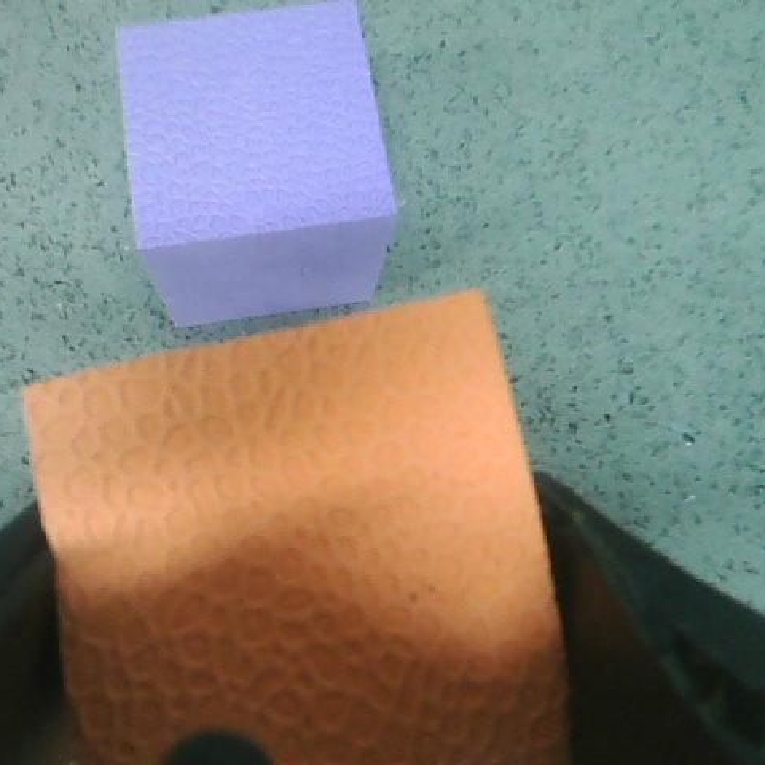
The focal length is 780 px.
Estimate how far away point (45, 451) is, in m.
0.093
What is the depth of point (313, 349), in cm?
9.6
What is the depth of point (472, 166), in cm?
24.6
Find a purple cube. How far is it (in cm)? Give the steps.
Location: (263, 206)
Edge pixels: (130, 179), (383, 147)
Span in the image = sqrt((383 - 130)**2 + (179 - 147)**2) = 255 px
Actual span ~ 5.8 cm
Depth = focal length * actual span / span in the image = 780 * 5.8 / 255 = 17.7 cm
